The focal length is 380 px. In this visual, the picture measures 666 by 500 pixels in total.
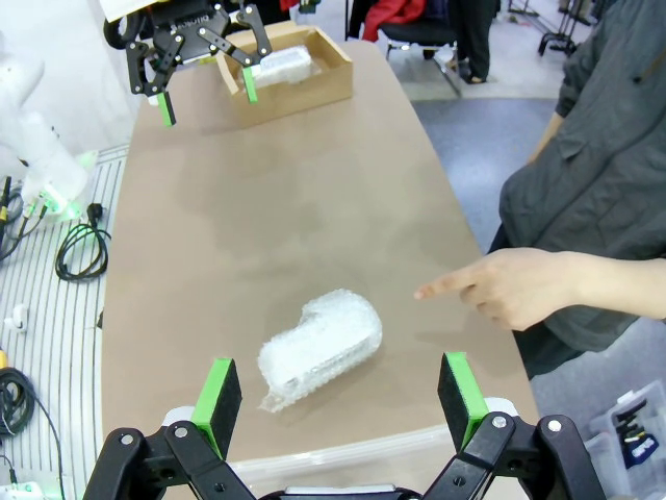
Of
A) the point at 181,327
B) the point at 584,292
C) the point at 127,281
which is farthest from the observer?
the point at 127,281

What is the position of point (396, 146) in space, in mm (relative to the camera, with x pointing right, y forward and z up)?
(117, 670, 205)

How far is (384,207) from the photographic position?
60.0cm

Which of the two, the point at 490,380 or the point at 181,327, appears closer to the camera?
the point at 490,380

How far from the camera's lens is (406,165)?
2.121 feet

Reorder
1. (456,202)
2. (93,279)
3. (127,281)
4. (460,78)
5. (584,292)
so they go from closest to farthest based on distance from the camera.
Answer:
(584,292) < (127,281) < (456,202) < (93,279) < (460,78)

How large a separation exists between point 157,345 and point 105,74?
5.611 feet

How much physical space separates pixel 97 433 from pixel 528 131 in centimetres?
247.8

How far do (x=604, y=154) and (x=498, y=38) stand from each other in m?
3.086

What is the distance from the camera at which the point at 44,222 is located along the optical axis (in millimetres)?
765

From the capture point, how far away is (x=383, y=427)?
0.433 metres

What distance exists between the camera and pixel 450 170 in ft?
6.152

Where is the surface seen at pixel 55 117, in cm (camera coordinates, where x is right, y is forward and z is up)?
(-153.0, 158.4, 77.5)

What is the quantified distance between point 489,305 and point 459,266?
7.41 inches

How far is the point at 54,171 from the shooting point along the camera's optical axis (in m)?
0.716

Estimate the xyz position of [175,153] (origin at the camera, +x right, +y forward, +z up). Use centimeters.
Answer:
(-31.0, 68.2, 20.5)

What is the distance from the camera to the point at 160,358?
483mm

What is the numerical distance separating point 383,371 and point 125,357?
14.48 inches

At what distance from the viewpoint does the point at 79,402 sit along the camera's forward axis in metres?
0.569

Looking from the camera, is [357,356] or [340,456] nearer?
[340,456]

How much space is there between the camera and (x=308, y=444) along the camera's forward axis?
0.426 m

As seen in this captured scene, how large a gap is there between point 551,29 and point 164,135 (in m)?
3.718

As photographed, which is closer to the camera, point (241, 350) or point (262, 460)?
point (262, 460)
